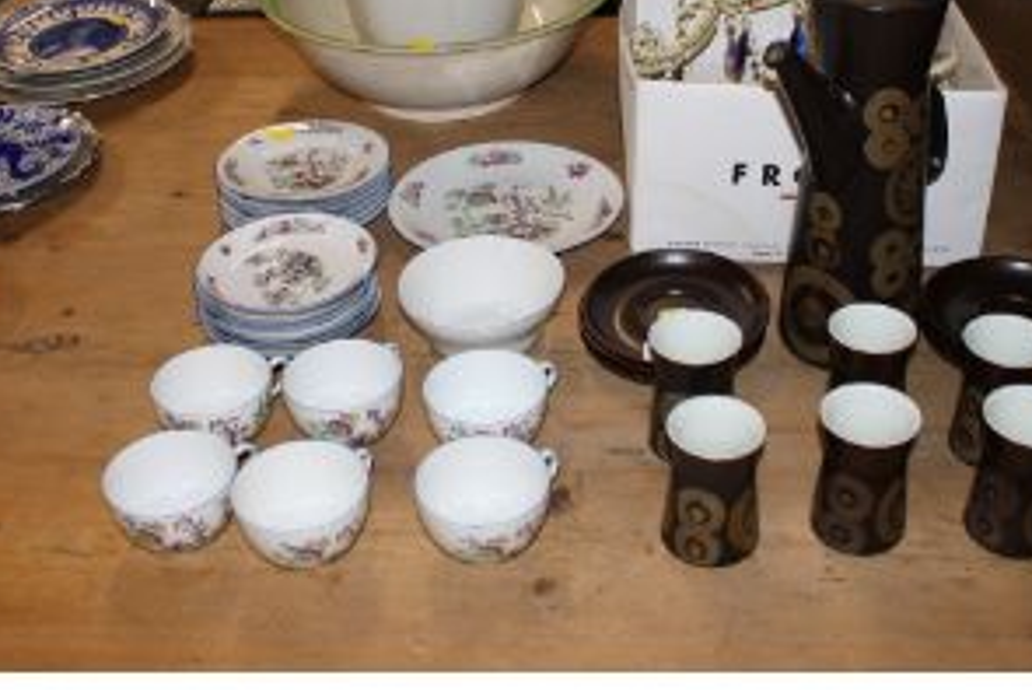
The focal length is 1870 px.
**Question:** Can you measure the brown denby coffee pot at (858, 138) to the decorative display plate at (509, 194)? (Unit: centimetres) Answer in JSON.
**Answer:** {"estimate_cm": 43.9}

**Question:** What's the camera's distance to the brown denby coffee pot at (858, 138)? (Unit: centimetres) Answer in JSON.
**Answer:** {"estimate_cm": 150.0}

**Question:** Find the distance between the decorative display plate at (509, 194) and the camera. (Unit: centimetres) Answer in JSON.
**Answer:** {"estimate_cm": 182.6}

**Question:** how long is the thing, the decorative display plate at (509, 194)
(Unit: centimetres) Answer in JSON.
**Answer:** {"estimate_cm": 22.2}

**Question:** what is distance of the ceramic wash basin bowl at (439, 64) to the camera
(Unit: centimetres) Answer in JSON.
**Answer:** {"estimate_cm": 189.2}

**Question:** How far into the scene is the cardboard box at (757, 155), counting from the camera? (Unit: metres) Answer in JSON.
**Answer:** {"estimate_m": 1.676}

